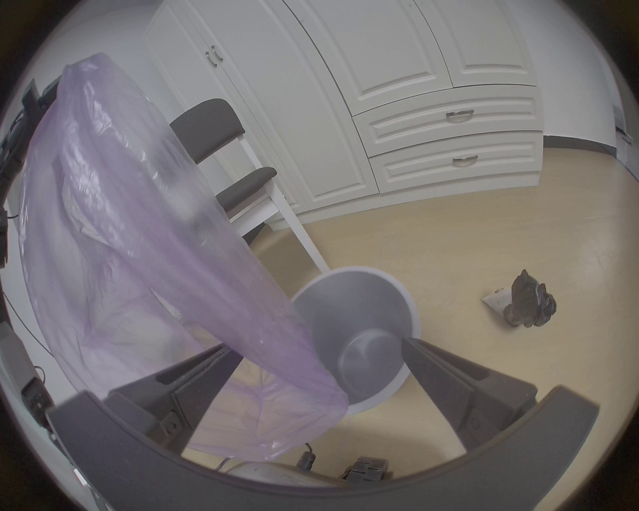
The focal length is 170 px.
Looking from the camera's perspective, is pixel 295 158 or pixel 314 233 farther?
pixel 314 233

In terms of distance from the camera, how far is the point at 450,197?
642mm

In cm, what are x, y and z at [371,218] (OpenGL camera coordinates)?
(24.9, 18.1, -80.7)

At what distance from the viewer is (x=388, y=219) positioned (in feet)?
2.435

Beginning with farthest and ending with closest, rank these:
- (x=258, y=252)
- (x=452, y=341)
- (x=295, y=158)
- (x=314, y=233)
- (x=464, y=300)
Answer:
(x=258, y=252)
(x=314, y=233)
(x=295, y=158)
(x=464, y=300)
(x=452, y=341)

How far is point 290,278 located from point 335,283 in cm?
47.1

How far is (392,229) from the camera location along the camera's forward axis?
686 mm

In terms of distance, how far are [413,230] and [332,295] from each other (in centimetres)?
48.1

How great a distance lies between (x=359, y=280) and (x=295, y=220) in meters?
0.203

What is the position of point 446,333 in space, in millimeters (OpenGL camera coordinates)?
(302, -184, -335)

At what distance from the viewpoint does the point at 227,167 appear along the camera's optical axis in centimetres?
90.1

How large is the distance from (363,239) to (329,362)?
0.506 metres

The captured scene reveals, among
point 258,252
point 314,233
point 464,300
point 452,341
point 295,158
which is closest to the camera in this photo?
point 452,341

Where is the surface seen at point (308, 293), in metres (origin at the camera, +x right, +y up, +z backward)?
(-0.021, -0.071, -0.322)

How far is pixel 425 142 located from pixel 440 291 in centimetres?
55.4

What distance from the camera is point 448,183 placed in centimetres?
61.9

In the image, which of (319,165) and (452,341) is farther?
(319,165)

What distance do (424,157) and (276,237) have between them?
0.960 meters

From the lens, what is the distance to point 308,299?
326mm

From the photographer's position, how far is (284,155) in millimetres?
764

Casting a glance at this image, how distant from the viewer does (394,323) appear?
0.303 meters

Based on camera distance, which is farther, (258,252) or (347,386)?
(258,252)

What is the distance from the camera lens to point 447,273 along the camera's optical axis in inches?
17.14
